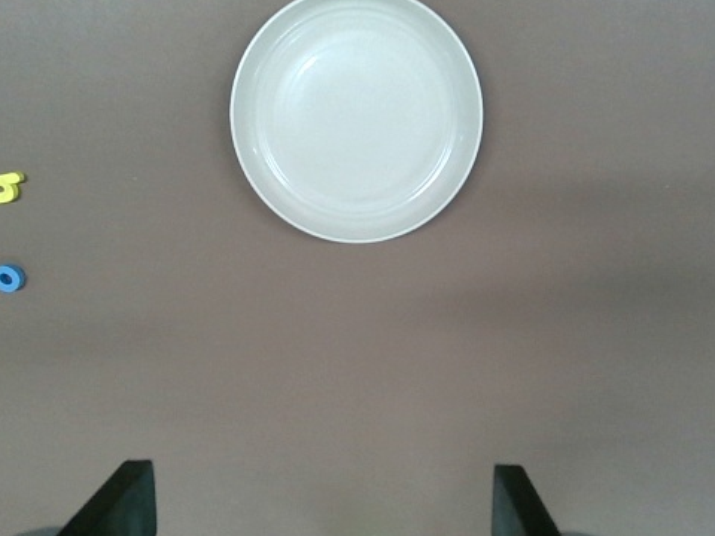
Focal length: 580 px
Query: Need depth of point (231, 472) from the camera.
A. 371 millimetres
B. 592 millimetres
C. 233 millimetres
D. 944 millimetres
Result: B
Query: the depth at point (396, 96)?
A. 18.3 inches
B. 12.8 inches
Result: A
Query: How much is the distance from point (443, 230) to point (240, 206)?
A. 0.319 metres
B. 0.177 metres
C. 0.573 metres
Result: B
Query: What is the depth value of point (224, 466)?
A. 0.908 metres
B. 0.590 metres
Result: B
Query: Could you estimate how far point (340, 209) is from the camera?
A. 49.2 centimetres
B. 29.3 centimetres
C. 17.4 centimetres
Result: A
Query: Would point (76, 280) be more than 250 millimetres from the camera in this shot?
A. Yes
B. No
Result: A
